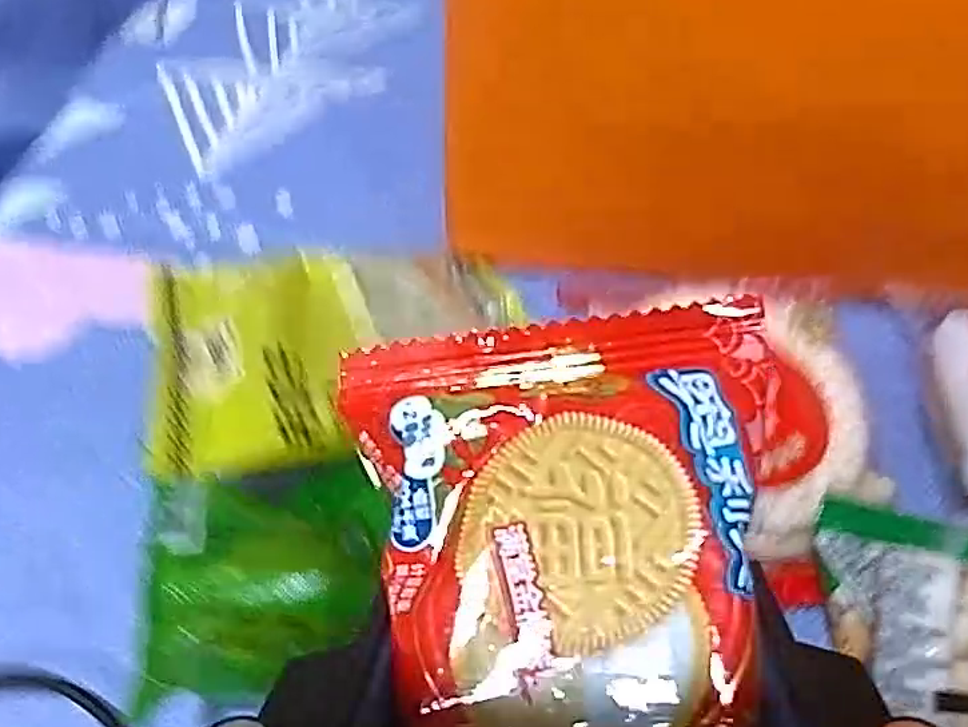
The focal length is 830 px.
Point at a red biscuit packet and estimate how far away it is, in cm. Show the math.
Pixel: (565, 471)
Edges: (391, 612), (750, 570)
Size in pixels = √((750 - 391)² + (612 - 570)²) = 361 px
Actual size ≈ 4.6 cm
Depth = focal length × actual size / size in pixels = 830 × 4.6 / 361 = 10.6 cm
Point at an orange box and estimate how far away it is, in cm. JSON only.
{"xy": [751, 30], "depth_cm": 17.6}
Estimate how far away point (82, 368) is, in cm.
20.8
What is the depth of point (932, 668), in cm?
15.1
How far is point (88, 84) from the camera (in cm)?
30.0
